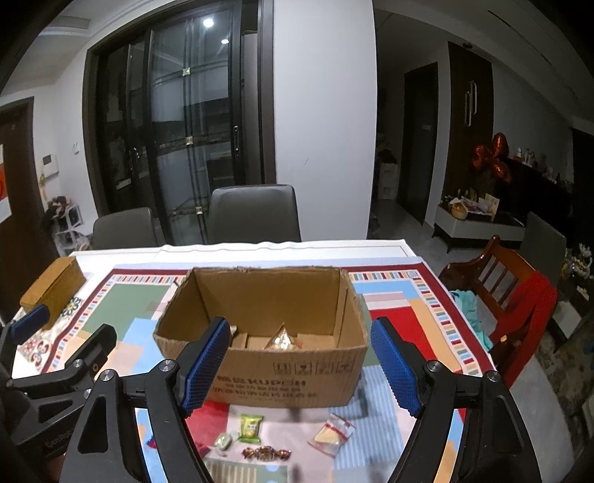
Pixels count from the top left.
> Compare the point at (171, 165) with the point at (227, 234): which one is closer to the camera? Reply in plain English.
Between the point at (171, 165) and the point at (227, 234), the one closer to the camera is the point at (227, 234).
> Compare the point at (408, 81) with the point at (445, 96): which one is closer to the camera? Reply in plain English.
Between the point at (408, 81) and the point at (445, 96), the one closer to the camera is the point at (445, 96).
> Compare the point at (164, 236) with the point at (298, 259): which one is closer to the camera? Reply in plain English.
Between the point at (164, 236) and the point at (298, 259), the one closer to the camera is the point at (298, 259).
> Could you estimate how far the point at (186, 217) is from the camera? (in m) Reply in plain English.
In camera coordinates, the point at (186, 217) has a depth of 1.56 metres.
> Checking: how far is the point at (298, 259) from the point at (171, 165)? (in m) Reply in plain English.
Between the point at (298, 259) and the point at (171, 165), the distance is 1.32 metres.
